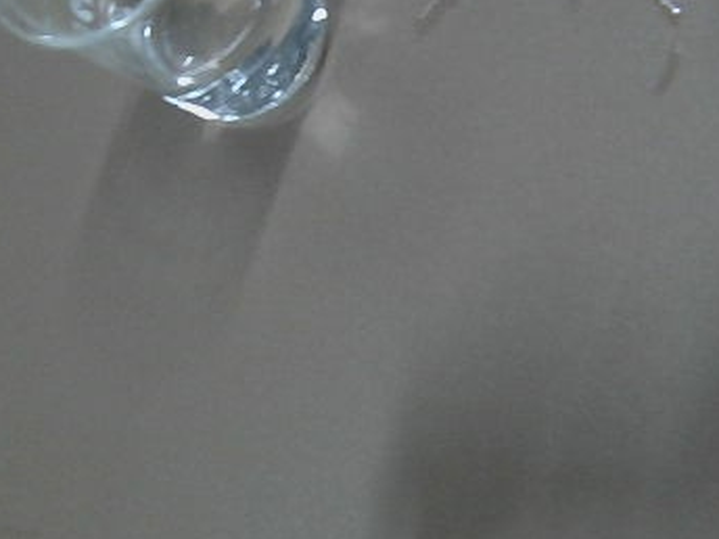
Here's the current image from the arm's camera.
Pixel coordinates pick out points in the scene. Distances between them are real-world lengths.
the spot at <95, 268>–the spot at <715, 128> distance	15 cm
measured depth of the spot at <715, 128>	20 cm
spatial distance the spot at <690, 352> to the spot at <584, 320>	2 cm
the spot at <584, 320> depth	20 cm
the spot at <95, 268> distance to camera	25 cm
